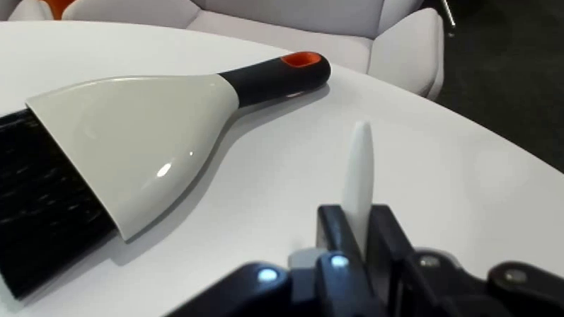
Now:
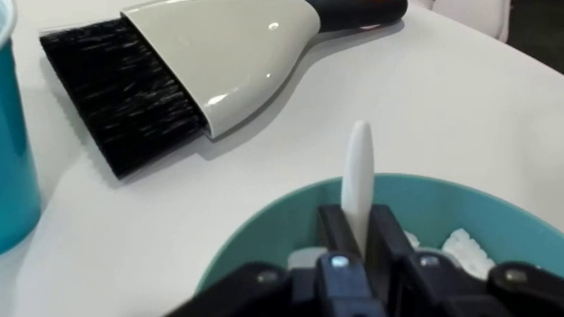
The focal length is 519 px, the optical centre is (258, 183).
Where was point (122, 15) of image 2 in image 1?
[26, 106]
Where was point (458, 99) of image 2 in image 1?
[387, 167]
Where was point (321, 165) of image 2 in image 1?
[245, 257]
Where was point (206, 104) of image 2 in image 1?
[114, 205]
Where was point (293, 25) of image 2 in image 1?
[209, 104]
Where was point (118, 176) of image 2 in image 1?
[17, 297]
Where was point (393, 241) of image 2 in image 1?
on the gripper
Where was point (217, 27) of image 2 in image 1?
[129, 114]
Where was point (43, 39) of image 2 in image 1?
out of view
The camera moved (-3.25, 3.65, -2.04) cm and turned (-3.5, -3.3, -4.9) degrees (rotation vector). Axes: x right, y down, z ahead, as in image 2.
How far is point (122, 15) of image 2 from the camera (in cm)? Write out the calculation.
Match in image 1: (26, 106)
Lens distortion: small
Corrected for the turn = (26, 106) rotated by (3.5, 3.3, 4.9) degrees = (67, 57)
Parallax in x = 67 - 122 = -55 px
Pixels from centre = 67 - 258 = -191 px
Depth = (focal length * move right - pixels from centre * move ahead) / parallax = (519 * (-3.25) - (-191) * (-2.04)) / (-55) = (-1686.75 - 389.64) / (-55) = -2076.39 / (-55) = 37.8 cm
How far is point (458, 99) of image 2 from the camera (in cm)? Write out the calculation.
Match in image 1: (387, 167)
Lens distortion: small
Corrected for the turn = (387, 167) rotated by (3.5, 3.3, 4.9) degrees = (422, 147)
Parallax in y = 147 - 99 = 48 px
Pixels from centre = 147 - 183 = -36 px
Depth = (focal length * move down - pixels from centre * move ahead) / parallax = (519 * 3.65 - (-36) * (-2.04)) / 48 = (1894.35 - 73.44) / 48 = 1820.91 / 48 = 37.9 cm
